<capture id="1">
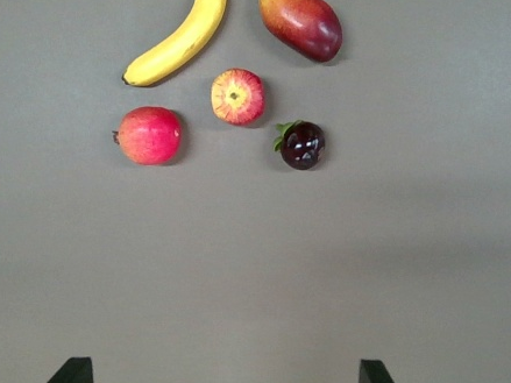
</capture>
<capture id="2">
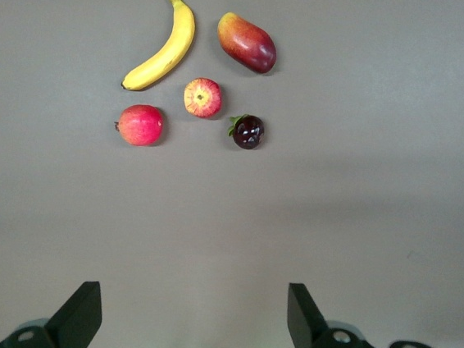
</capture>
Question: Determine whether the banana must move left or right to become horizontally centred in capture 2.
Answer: right

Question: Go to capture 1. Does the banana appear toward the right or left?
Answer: left

